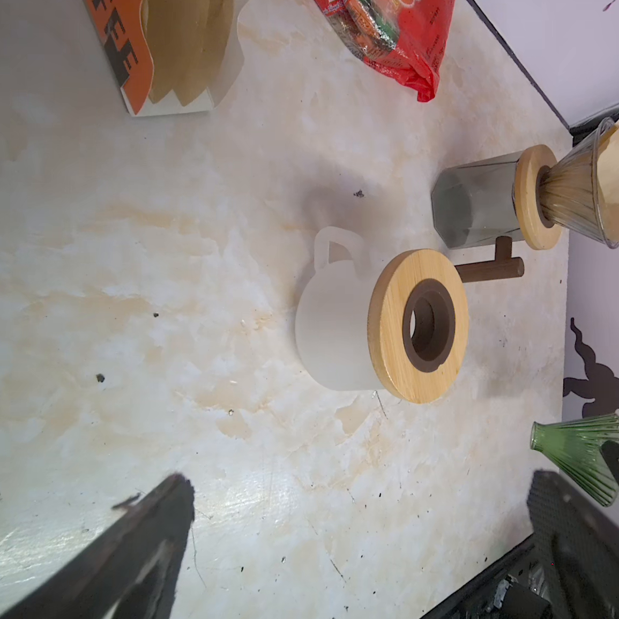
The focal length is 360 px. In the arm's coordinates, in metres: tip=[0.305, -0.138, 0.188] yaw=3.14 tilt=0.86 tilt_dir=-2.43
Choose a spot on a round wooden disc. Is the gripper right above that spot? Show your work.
Round wooden disc: pixel (419, 386)
Spot straight below the gripper: (166, 391)
Error right in the image ≈ 0.131 m
Error up in the image ≈ 0.000 m
Image right, in the arm's axes = (cos(yaw), sin(yaw)) = (cos(3.14), sin(3.14)) = (-1.000, 0.002)
Image up, in the arm's axes = (-sin(yaw), cos(yaw)) = (-0.002, -1.000)
Move = error right · image right + error up · image up = 0.131 · (-1.000, 0.002) + 0.000 · (-0.002, -1.000) = (-0.131, 0.000) m
Goal = tip + move = (0.305, -0.138) + (-0.131, 0.000) = (0.174, -0.138) m
Distance to move = √((-0.131)² + 0.000²) = 0.131 m
Lined up (within 0.02 m)? 0.131 ≥ 0.02, so no
